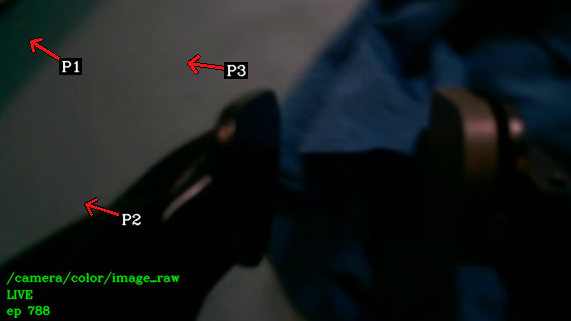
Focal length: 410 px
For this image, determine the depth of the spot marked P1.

Around 26.8 cm.

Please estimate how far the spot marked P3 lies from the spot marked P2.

Estimated: 8.8 cm.

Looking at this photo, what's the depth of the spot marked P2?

The spot marked P2 sits about 22.8 cm away.

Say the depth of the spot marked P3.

About 21.5 cm from the camera.

